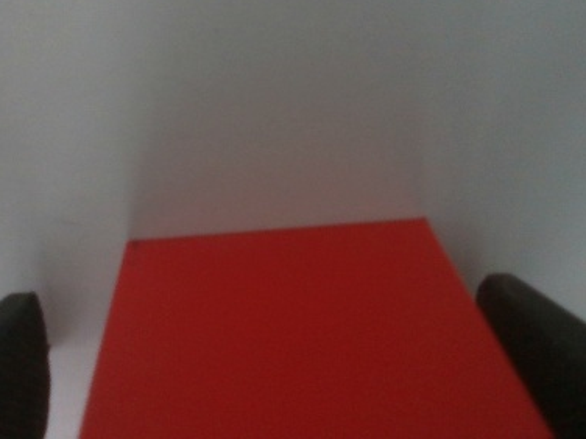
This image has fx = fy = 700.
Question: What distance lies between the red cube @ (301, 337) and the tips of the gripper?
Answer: roughly 29 mm

